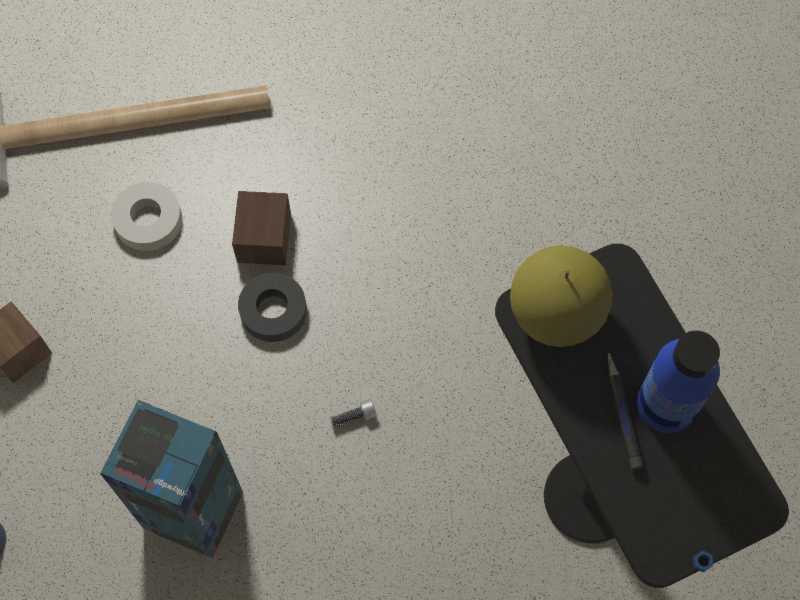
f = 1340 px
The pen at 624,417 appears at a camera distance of 1.0m.
